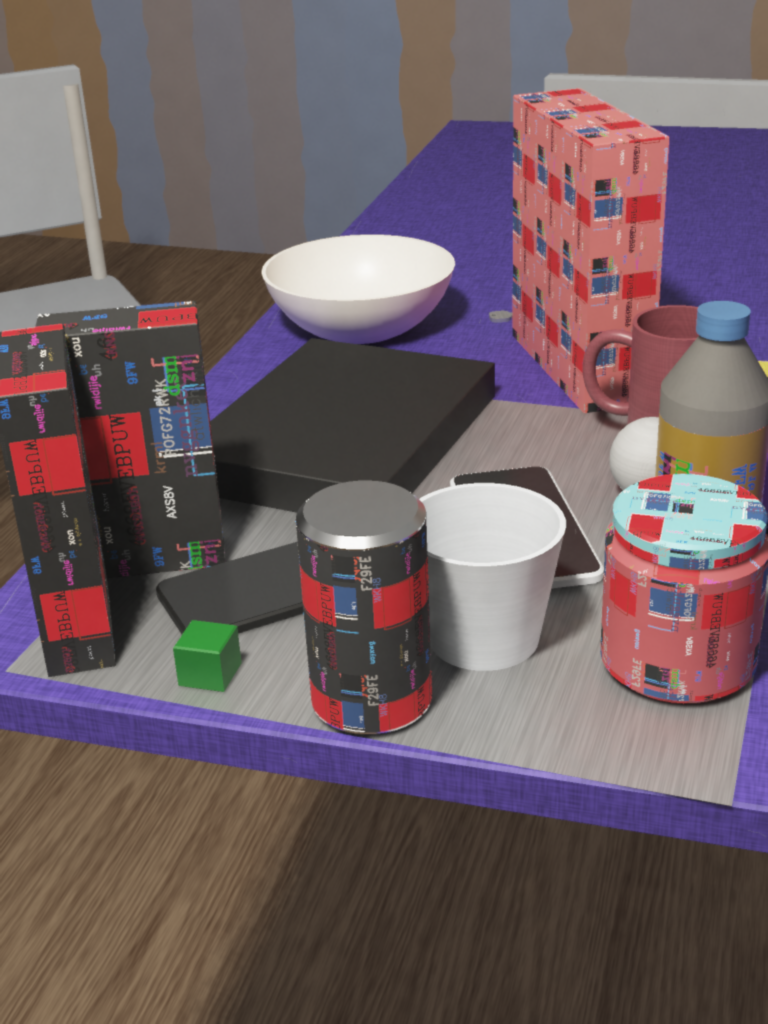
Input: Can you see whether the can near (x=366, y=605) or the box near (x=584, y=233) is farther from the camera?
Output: the box
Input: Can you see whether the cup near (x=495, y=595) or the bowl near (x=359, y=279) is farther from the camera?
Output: the bowl
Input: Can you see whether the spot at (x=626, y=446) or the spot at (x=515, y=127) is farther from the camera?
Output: the spot at (x=515, y=127)
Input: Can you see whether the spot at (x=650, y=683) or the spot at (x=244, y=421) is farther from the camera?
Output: the spot at (x=244, y=421)
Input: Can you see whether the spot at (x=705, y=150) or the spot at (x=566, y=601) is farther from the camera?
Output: the spot at (x=705, y=150)
